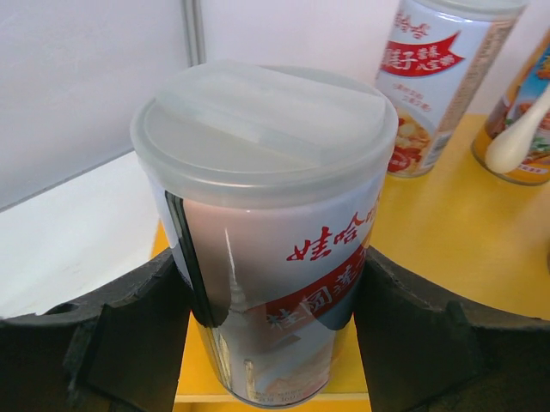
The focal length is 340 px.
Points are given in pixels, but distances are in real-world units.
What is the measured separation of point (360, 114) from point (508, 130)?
218mm

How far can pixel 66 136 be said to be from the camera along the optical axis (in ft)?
2.30

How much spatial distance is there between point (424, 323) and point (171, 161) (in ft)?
0.21

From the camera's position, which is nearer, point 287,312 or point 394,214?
point 287,312

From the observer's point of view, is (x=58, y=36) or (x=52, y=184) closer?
(x=58, y=36)

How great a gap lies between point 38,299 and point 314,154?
2.019ft

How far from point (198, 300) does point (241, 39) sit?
68.5cm

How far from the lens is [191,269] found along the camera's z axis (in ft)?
0.28

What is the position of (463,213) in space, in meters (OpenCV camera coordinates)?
(0.132, 0.005, 0.237)

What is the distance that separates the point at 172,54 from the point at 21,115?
0.33m

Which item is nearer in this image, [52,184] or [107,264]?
[107,264]

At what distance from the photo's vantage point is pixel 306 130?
72 mm

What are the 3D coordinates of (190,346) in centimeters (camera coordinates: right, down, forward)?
(-4.3, 6.8, 16.3)

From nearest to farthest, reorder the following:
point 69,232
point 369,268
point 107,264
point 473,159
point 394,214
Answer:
point 369,268, point 394,214, point 473,159, point 107,264, point 69,232

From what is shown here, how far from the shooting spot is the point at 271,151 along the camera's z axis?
69mm

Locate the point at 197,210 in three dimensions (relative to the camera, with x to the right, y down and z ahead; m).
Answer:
(-0.016, 0.001, 0.069)

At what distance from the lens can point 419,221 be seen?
229 millimetres

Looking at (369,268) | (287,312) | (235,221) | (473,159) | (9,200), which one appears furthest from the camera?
(9,200)

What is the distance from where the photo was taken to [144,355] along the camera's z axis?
0.279 ft

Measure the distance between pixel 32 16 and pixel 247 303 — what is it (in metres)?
0.69

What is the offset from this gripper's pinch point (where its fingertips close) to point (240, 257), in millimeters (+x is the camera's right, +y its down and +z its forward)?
(-6, -5, -74)

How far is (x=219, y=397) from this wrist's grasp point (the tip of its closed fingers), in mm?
74

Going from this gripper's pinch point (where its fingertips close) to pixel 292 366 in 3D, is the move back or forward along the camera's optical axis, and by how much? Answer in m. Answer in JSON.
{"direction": "back", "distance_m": 0.037}

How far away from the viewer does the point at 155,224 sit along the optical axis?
635mm

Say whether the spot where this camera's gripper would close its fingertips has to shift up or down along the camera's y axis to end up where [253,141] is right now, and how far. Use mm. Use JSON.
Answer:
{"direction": "up", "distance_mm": 31}

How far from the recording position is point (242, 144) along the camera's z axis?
0.07m

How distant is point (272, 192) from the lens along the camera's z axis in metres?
0.06
